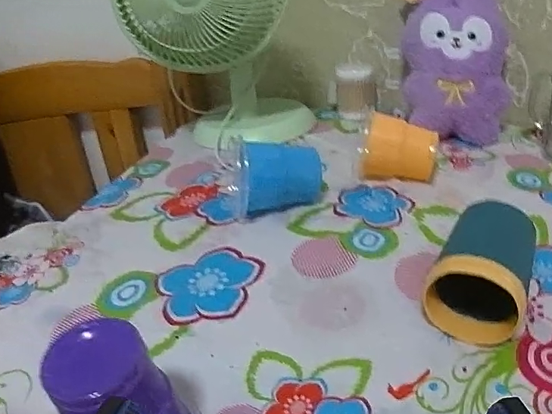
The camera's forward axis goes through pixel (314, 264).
Query: In the camera's frame, with x right, y down, z forward, what is the (x, y, z) position of the purple plush toy in cm?
Result: (17.9, -29.8, 50.3)
